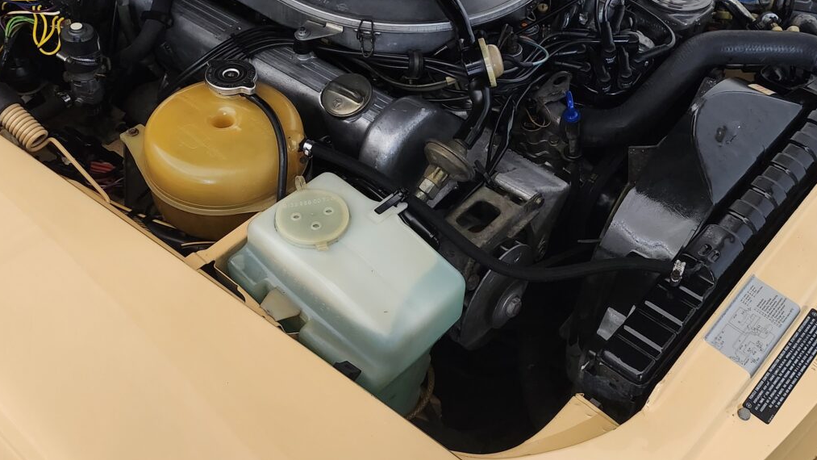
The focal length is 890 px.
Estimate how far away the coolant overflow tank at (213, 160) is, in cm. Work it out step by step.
Edge pixels: (152, 199), (294, 106)
Physical span ≈ 22.2 cm
Span in the image = √((294 - 152)² + (199 - 106)²) = 170 px
Depth = focal length × physical span / span in the image = 890 × 22.2 / 170 = 116.2 cm
